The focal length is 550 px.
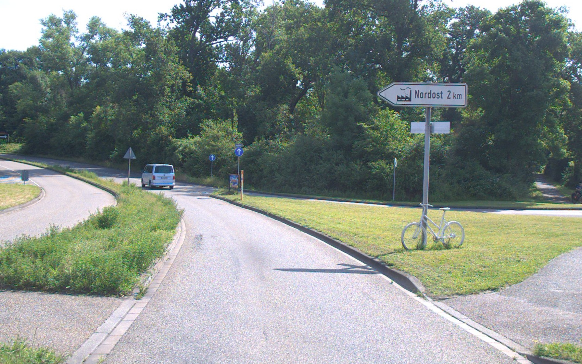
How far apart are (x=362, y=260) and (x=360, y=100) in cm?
3709

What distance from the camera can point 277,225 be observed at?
20702 mm

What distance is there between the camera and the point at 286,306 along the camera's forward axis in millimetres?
7525

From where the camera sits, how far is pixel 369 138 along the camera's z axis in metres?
45.0

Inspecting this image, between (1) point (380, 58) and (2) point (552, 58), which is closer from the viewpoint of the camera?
(2) point (552, 58)

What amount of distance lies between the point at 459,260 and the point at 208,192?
35619 mm

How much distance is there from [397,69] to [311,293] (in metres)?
49.5

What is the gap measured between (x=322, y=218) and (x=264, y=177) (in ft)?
91.0

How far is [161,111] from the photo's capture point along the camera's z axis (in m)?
66.9

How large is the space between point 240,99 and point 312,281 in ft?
200

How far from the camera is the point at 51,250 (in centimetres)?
893

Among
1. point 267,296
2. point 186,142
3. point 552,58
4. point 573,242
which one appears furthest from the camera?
point 186,142

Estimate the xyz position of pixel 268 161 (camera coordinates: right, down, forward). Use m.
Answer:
(-1.98, -1.74, 48.35)

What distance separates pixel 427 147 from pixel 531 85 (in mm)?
11064

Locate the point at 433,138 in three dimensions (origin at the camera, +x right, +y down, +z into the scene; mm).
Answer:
(11252, -3280, 43552)

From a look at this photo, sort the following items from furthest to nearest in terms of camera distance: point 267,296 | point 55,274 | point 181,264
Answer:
1. point 181,264
2. point 267,296
3. point 55,274

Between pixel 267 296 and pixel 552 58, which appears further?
pixel 552 58

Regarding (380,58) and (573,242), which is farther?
(380,58)

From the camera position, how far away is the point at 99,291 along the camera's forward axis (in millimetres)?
6986

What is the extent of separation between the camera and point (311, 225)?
19067 mm

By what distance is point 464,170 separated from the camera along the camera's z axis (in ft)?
144

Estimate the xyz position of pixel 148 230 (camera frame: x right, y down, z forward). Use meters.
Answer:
(-3.32, 1.08, 12.91)

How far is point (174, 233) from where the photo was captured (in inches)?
567
